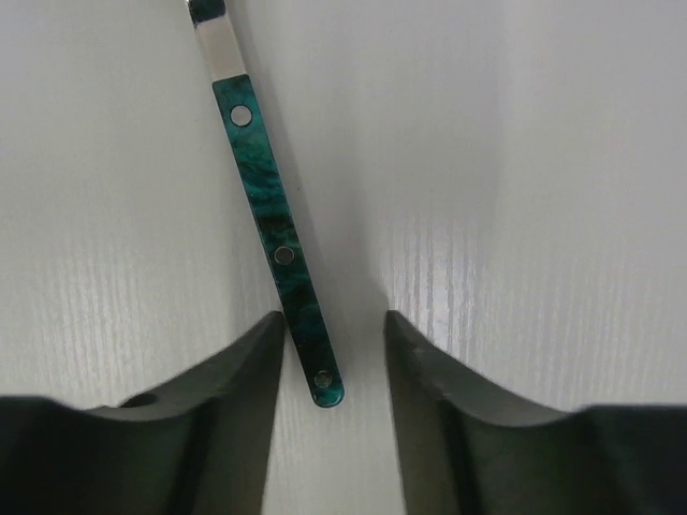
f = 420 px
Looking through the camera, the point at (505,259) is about 15 cm away.
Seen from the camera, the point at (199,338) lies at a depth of 15 cm.
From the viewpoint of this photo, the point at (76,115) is 14 cm away.
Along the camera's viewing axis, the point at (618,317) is 16 cm out.
